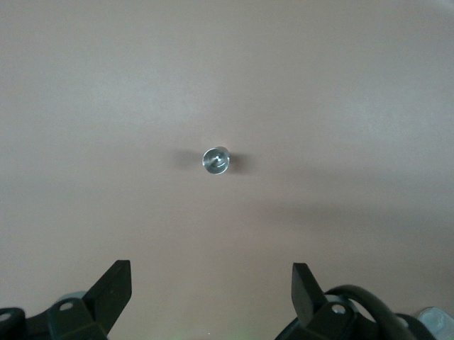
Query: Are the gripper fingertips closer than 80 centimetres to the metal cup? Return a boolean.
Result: True
